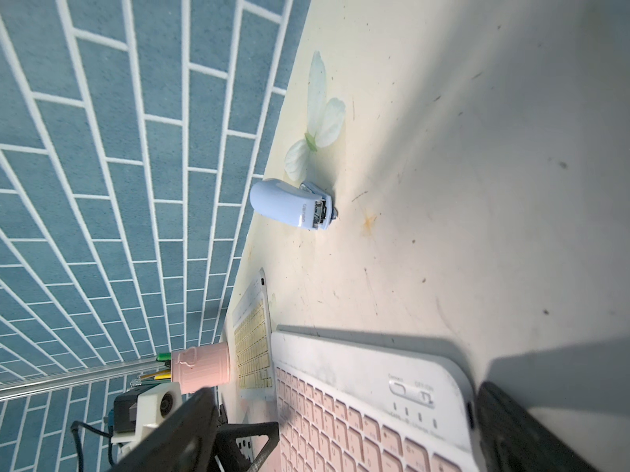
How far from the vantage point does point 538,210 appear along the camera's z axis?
7.5 cm

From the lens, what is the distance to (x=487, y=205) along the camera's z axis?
0.089 metres

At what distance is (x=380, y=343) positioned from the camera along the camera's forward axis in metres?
0.141

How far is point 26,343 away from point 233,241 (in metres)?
0.521

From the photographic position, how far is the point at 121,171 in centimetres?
34.8

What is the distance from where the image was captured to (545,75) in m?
0.074

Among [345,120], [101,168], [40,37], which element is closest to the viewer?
[345,120]

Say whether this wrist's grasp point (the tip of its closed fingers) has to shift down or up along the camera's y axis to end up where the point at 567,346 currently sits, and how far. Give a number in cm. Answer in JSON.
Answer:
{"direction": "up", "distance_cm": 2.4}

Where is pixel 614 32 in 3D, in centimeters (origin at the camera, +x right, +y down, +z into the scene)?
(7.5, -4.8, 6.1)

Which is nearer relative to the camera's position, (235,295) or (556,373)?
(556,373)

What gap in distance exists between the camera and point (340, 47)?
0.184 m

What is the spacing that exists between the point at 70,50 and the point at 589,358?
0.376 metres

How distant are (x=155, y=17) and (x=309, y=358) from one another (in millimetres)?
292

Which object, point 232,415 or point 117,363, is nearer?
point 232,415

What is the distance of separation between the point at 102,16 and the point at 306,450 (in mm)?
370

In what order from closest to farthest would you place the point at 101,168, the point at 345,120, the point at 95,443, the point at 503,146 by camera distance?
the point at 503,146 < the point at 345,120 < the point at 101,168 < the point at 95,443

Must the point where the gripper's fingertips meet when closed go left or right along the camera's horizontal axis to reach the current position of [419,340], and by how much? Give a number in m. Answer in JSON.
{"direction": "right", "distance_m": 0.038}

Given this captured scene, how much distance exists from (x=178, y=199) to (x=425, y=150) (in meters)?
0.380

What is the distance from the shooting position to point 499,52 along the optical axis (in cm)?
8.7

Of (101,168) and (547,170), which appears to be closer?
(547,170)

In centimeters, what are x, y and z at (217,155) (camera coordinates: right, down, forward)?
(-12.5, -9.6, 36.1)

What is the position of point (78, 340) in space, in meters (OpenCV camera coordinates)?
(-0.555, 0.232, 0.674)

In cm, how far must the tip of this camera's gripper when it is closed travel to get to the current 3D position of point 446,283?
5.7

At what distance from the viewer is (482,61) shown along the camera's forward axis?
9.2 cm

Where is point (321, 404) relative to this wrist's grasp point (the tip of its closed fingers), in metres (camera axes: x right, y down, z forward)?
(-0.004, 0.067, 0.105)

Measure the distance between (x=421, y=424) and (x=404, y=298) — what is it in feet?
0.167

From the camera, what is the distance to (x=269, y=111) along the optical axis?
32.2 cm
